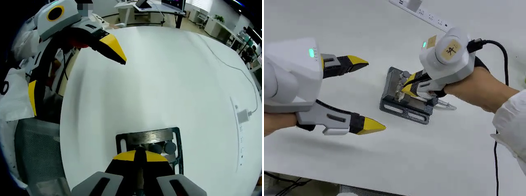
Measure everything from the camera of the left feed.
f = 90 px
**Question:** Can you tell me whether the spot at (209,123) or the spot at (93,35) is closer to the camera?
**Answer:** The spot at (93,35) is nearer the lens.

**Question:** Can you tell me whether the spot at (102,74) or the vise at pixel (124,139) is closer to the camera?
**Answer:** The vise at pixel (124,139) is nearer the lens.

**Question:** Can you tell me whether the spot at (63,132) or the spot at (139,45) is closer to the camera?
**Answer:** The spot at (63,132) is nearer the lens.

